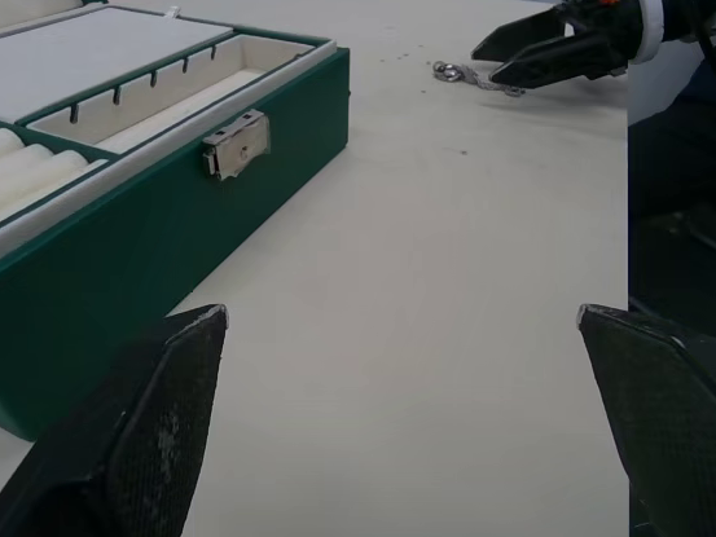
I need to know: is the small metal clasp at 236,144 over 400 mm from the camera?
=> No.
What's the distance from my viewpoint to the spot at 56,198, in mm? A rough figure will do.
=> 142 mm.
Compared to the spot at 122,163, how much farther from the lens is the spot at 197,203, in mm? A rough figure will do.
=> 33 mm.
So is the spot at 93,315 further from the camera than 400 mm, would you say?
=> No.
